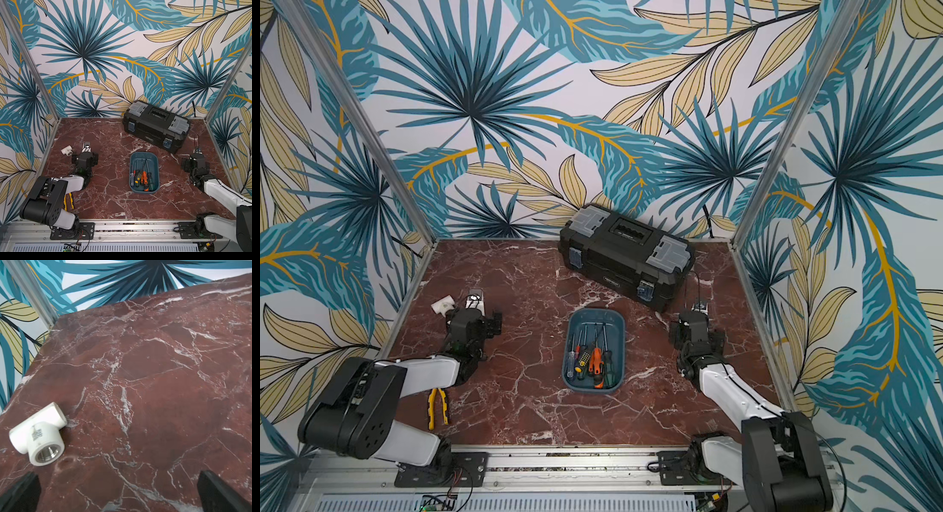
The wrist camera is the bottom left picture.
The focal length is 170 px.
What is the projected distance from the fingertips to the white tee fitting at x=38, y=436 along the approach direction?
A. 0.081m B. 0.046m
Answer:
A
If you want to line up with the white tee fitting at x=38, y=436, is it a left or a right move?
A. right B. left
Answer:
B
